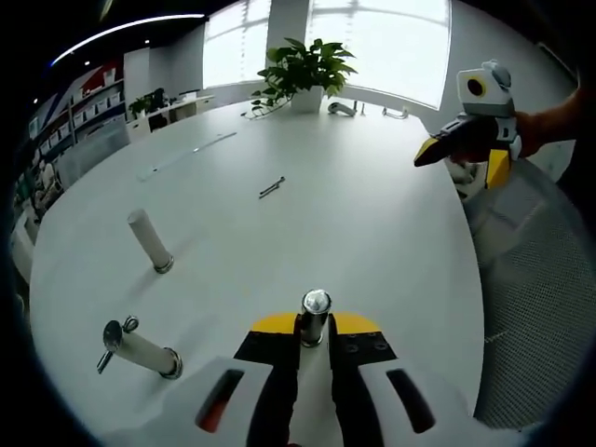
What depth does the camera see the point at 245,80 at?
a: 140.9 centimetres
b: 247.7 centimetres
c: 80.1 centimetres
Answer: b
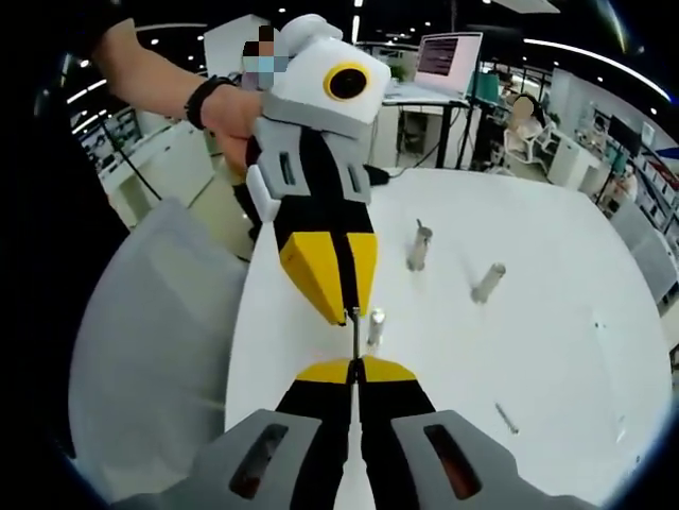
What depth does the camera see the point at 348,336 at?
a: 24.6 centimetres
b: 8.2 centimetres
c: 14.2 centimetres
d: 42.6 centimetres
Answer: a
